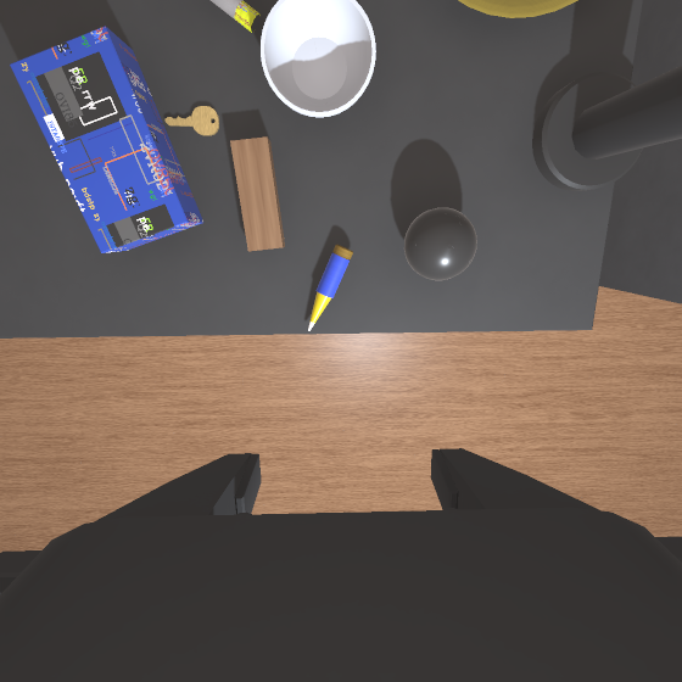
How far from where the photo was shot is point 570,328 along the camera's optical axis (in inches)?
16.09

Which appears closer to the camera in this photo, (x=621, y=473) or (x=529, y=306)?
(x=529, y=306)

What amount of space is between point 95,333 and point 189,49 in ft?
0.869

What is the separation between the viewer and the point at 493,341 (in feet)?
4.165

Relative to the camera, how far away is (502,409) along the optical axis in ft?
4.366

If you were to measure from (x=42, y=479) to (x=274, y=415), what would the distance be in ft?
2.638

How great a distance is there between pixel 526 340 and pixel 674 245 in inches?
26.86

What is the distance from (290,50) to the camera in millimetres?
335

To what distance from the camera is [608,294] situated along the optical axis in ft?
4.060

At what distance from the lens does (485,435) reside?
135.4 cm

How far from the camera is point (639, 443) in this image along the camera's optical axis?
54.08 inches

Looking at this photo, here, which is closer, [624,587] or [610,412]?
[624,587]

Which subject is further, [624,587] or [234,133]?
[234,133]

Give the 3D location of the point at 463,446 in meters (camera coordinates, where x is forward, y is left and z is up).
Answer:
(1.363, -0.403, -0.347)

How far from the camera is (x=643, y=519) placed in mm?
1453

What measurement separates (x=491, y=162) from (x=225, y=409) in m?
1.132

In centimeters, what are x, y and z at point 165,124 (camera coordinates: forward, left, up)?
(35.4, 15.0, 18.5)
